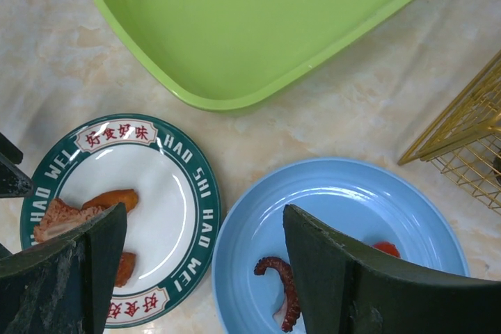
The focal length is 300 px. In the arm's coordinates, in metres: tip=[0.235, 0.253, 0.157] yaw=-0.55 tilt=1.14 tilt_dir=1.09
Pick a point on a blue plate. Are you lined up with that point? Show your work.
Blue plate: pixel (354, 195)
Where the gripper would land if it went straight down: (226, 227)
Error right in the image ≈ 0.115 m
Error up in the image ≈ 0.029 m
Image right, in the arm's axes = (cos(yaw), sin(yaw)) = (cos(-0.55), sin(-0.55)) = (0.853, -0.523)
Image up, in the arm's axes = (-sin(yaw), cos(yaw)) = (0.523, 0.853)
Move = error right · image right + error up · image up = 0.115 · (0.853, -0.523) + 0.029 · (0.523, 0.853) = (0.113, -0.035) m
New position = tip + move = (0.235, 0.253) + (0.113, -0.035) = (0.348, 0.218) m
Length of the move = √(0.113² + (-0.035)²) = 0.118 m
Lined up (within 0.02 m)? 0.118 ≥ 0.02, so no
